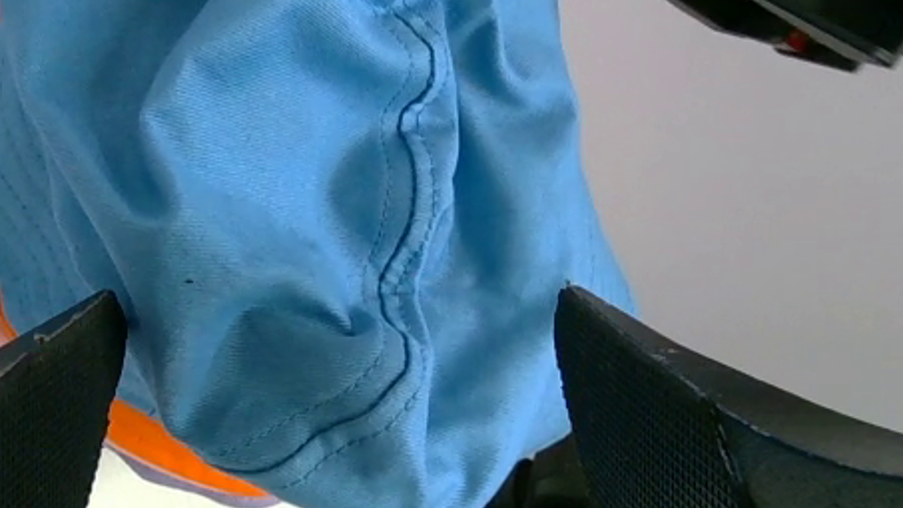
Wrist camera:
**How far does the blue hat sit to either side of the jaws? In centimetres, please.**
Left 1.8 cm.

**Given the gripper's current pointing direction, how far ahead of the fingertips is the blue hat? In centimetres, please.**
Roughly 2.1 cm.

